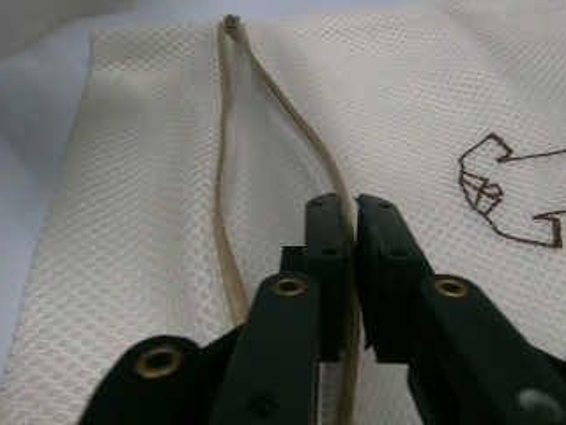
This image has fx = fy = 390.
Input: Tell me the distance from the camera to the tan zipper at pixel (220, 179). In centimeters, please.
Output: About 16.2 centimetres
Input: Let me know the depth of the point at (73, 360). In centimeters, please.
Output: About 12.8 centimetres
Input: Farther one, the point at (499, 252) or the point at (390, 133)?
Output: The point at (390, 133)
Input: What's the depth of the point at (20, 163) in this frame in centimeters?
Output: About 18.6 centimetres
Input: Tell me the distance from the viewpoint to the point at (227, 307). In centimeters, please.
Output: About 12.8 centimetres
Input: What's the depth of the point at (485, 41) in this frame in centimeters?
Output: About 22.0 centimetres
